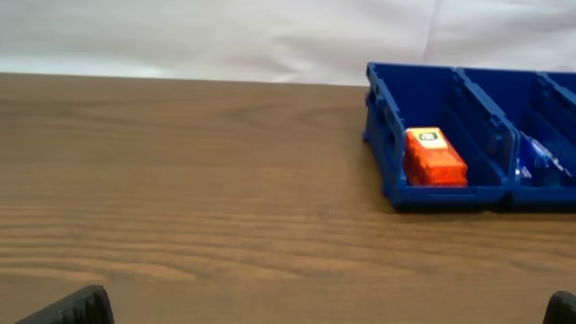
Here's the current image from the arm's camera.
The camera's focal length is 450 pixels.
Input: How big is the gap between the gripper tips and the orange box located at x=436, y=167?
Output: Roughly 308 mm.
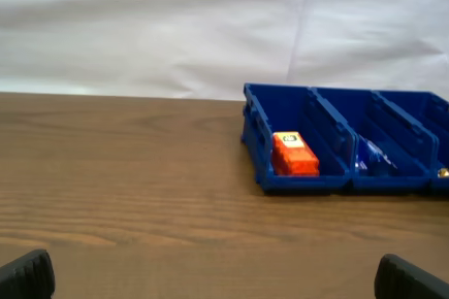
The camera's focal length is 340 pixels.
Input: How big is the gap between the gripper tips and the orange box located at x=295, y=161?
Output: Roughly 308 mm.
